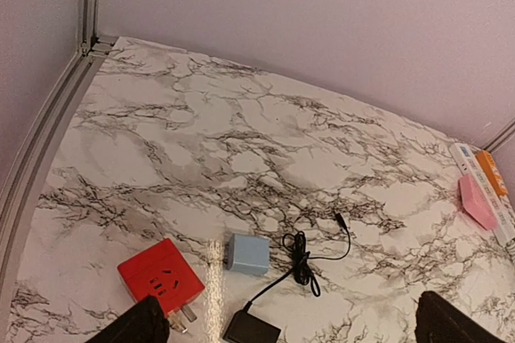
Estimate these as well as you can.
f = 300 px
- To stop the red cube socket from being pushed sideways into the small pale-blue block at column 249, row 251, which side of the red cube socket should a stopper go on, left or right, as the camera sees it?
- Right.
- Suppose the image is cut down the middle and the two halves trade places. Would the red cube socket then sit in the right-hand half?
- Yes.
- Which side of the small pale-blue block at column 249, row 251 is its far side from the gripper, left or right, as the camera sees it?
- Left.
